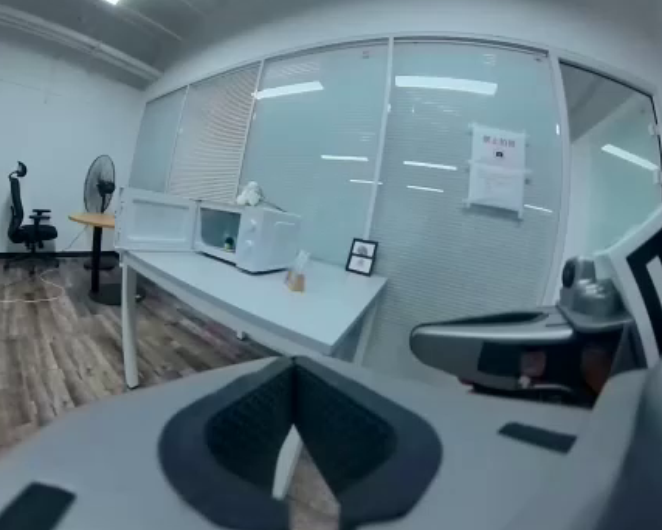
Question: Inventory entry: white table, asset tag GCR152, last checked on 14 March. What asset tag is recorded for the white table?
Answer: GCR152

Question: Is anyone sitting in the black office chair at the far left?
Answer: No, it's empty.

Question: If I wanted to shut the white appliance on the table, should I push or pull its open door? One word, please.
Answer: Push

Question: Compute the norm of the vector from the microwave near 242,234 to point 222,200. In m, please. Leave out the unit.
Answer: 1.22

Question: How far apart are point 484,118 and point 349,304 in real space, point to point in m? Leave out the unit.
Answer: 1.35

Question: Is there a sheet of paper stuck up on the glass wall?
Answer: Yes, a white notice is posted on the glass toward the right.

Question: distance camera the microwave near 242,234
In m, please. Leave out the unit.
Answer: 0.83

